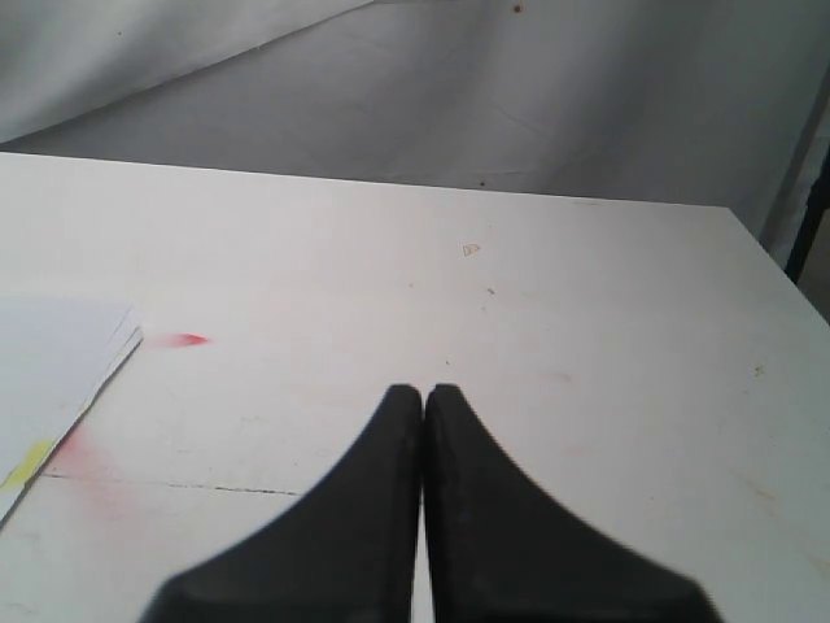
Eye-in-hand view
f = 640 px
### The paper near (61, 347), relative to the gripper: left side or right side?
left

### How far forward, along the gripper's axis, is the paper from the tips of the jaws? In centimeters, please.
28 cm

